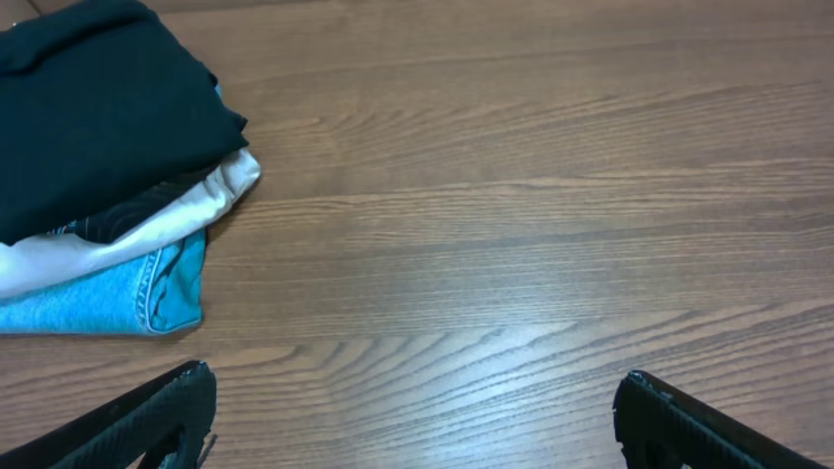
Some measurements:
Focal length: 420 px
Tell me the along-axis distance from the gripper's tips to the white garment at [47, 259]. Measure in inches. Say it as you would aloud.
Answer:
Nine inches
The white garment at [47, 259], relative to the gripper: left side or right side?
Answer:
Left
